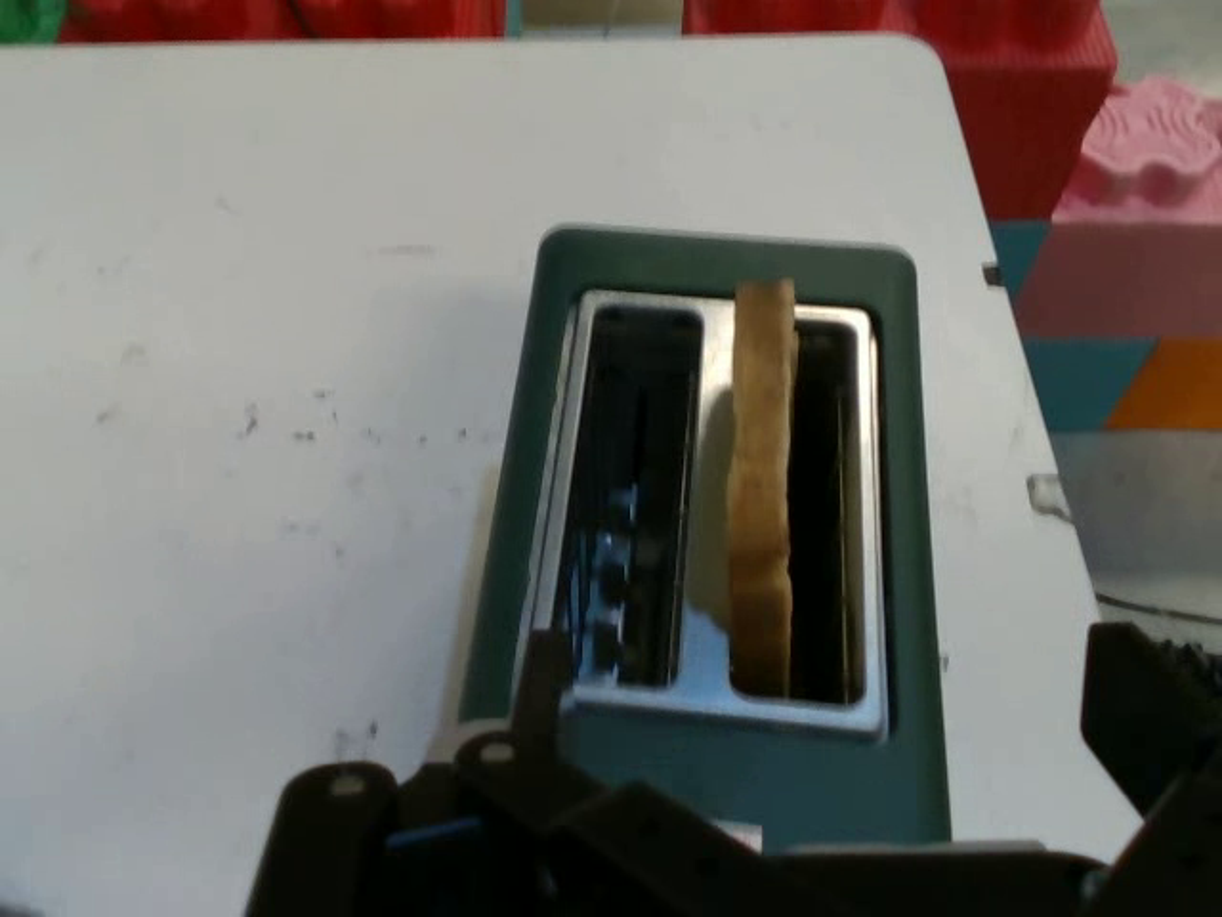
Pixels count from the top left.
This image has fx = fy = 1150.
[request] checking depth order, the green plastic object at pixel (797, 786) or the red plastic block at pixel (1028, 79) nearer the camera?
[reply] The green plastic object is nearer.
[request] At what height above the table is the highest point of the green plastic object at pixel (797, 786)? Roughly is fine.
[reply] It reaches 16 cm.
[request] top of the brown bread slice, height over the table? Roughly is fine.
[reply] Its top is 21 cm up.
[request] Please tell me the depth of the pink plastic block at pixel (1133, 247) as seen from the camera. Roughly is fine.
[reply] The depth is 97 cm.
